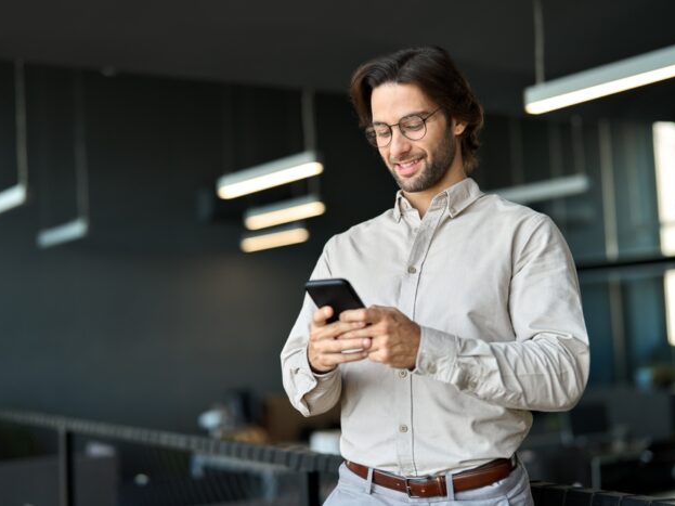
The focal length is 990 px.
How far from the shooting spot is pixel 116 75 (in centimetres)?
954

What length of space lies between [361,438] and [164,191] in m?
8.77

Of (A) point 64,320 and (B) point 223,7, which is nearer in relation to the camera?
(B) point 223,7

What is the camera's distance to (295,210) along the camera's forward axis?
7886 mm

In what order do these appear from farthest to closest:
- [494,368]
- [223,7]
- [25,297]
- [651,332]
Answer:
1. [651,332]
2. [25,297]
3. [223,7]
4. [494,368]

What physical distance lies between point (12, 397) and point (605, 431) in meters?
5.15

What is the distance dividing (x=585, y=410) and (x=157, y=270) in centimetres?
428

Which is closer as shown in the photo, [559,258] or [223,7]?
[559,258]

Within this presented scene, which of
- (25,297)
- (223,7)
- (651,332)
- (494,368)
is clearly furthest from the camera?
(651,332)

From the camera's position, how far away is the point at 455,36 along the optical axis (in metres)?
5.48

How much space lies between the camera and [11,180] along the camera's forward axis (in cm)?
881

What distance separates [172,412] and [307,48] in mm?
5051

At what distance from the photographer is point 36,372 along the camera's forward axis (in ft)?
29.0

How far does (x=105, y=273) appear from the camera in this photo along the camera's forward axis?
941 centimetres

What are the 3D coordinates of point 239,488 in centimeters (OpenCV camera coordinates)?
(-76, 184, 779)

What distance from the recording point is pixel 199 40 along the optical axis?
5508mm

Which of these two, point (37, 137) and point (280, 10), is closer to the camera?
point (280, 10)

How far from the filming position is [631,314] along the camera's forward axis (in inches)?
453

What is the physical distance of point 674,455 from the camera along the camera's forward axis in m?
6.44

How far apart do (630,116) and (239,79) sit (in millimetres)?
2952

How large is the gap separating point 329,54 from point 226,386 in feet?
16.8

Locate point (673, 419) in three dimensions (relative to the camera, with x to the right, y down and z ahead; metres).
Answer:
(3.13, 1.55, 9.31)

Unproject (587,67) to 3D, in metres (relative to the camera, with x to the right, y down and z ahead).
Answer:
(1.51, -1.12, 6.03)
